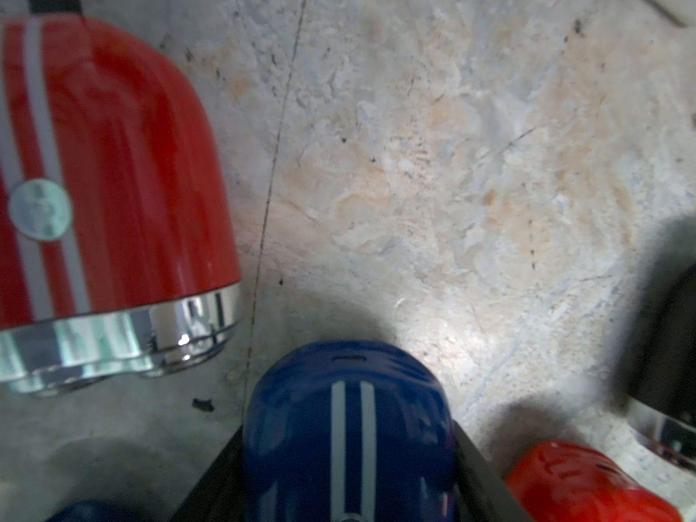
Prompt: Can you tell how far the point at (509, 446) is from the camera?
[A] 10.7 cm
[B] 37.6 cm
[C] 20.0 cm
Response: A

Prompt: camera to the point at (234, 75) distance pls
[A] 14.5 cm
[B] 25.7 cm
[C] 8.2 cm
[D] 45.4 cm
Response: C

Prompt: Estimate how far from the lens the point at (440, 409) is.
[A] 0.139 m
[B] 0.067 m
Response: B

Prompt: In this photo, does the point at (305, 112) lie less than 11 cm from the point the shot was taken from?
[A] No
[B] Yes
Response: B

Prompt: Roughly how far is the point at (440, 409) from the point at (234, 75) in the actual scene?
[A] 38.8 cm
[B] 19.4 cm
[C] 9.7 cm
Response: C

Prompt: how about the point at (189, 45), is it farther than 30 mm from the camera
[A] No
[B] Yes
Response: B

